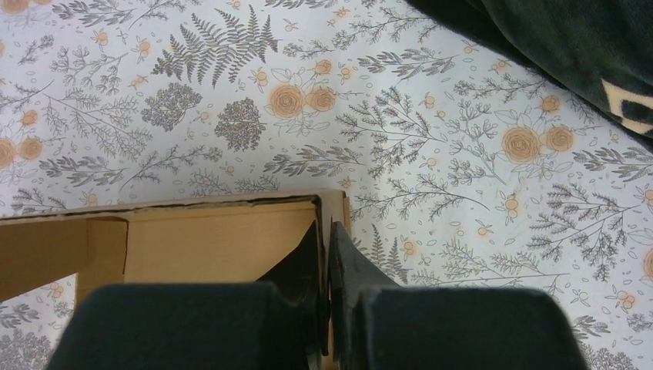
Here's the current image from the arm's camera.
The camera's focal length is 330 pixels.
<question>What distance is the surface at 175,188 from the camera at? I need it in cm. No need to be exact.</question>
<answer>Approx. 38 centimeters</answer>
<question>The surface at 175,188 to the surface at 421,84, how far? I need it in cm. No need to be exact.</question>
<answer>Approx. 30 centimeters</answer>
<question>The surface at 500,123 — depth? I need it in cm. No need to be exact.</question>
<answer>Approx. 36 centimeters</answer>
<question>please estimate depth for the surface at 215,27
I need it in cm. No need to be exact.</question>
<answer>Approx. 40 centimeters</answer>
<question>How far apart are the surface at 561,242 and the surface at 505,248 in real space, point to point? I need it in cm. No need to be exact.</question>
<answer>Approx. 6 centimeters</answer>
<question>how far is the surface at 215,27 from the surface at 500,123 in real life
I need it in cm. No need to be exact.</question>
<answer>Approx. 35 centimeters</answer>
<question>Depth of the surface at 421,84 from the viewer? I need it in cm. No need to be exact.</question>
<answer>Approx. 37 centimeters</answer>
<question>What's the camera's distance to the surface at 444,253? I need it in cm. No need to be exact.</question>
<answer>Approx. 35 centimeters</answer>
